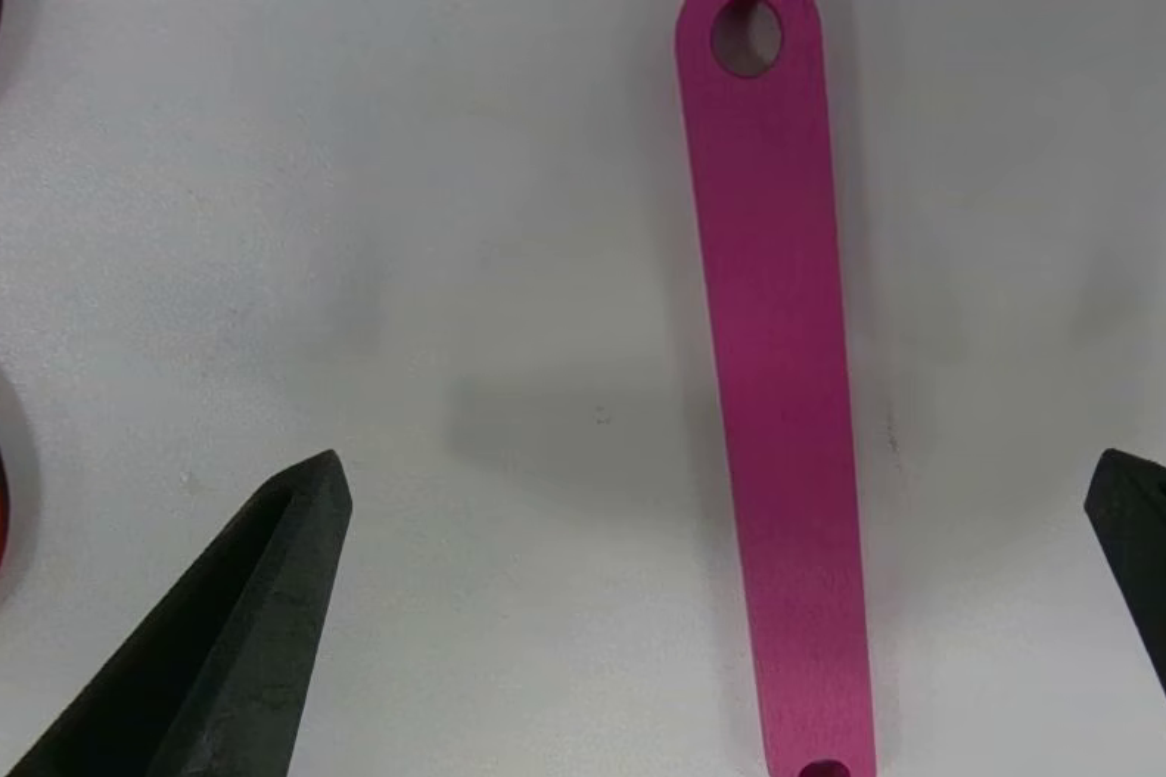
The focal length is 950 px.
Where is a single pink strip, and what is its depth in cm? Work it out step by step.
Position in the image: (780, 398)
Opposite edges: (721, 412), (849, 401)
Apparent span = sqrt((849 - 721)^2 + (412 - 401)^2) = 128 px
Real span ≈ 1.8 cm
Distance from the camera = focal length * real span / apparent span = 950 * 1.8 / 128 = 13.4 cm
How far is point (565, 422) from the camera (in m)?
0.141
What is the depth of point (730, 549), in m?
0.149
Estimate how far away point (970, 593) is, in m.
0.153
